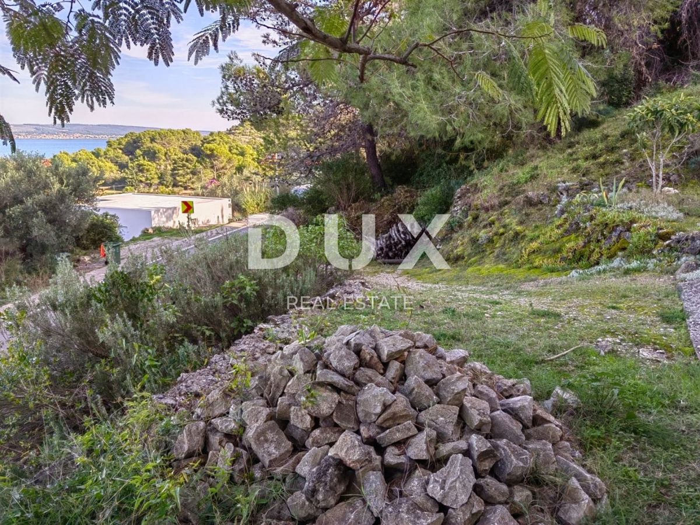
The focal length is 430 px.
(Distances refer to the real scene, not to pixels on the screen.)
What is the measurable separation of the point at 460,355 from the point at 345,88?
8.44m

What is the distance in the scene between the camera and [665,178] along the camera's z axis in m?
7.04

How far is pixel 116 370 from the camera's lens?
234cm

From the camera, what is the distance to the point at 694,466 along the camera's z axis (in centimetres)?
160

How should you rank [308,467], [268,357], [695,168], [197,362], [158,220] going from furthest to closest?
[158,220] > [695,168] > [197,362] > [268,357] > [308,467]

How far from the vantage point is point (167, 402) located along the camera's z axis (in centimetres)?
205

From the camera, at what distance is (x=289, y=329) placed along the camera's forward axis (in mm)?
2914

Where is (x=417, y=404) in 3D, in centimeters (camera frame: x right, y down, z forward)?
(26, 54, 165)

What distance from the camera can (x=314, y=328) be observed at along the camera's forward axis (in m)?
2.46

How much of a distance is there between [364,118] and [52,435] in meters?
9.05

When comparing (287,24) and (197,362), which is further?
(287,24)

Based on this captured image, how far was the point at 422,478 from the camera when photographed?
4.50 feet

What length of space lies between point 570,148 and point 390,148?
16.3 feet

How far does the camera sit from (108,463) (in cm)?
140

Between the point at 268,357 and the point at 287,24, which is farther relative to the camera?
the point at 287,24

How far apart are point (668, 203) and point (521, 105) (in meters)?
2.76

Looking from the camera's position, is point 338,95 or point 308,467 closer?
point 308,467

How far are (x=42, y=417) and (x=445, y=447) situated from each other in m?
2.11

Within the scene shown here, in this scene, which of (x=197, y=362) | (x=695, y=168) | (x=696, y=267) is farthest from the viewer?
(x=695, y=168)

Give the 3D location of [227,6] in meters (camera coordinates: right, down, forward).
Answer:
(-0.33, -0.68, 1.16)

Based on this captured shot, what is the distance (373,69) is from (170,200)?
15321 millimetres

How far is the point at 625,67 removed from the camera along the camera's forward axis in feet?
31.6

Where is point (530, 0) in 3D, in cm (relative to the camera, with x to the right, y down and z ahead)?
(350, -509, 841)
